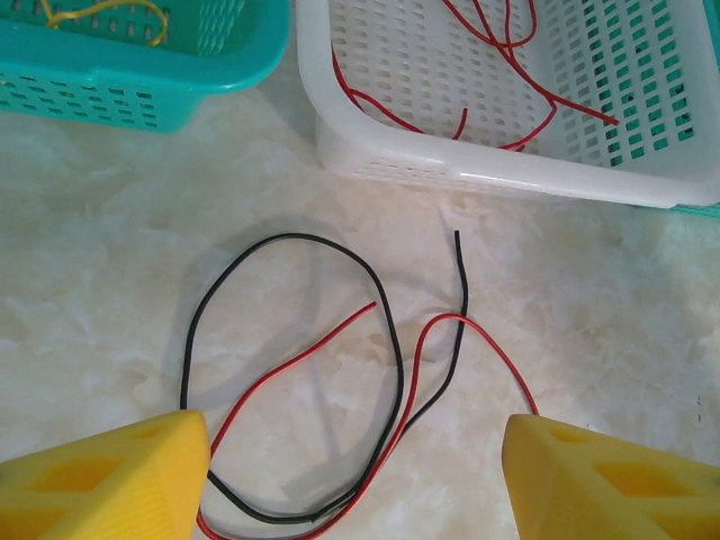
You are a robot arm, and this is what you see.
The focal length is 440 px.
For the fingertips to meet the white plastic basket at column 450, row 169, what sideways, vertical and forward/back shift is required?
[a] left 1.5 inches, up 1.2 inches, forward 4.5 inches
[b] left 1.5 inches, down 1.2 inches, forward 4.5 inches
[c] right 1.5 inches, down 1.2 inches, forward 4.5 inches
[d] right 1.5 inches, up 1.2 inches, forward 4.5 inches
d
